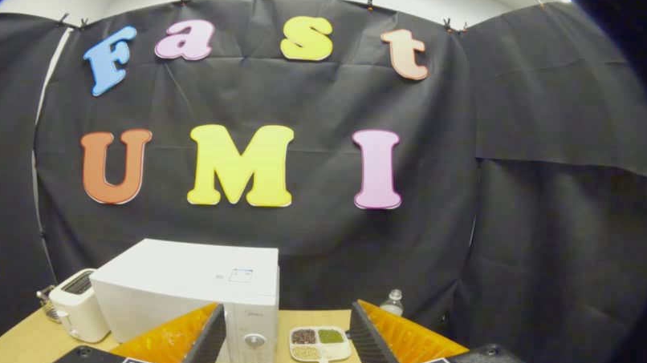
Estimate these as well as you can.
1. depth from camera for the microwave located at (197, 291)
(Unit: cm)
39 cm.
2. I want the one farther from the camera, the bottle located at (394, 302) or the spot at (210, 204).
The spot at (210, 204).
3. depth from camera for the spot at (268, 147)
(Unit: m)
0.81 m.
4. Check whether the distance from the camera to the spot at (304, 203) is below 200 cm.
Yes.
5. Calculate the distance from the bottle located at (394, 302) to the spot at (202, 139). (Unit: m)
0.79 m.
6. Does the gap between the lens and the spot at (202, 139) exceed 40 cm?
Yes.
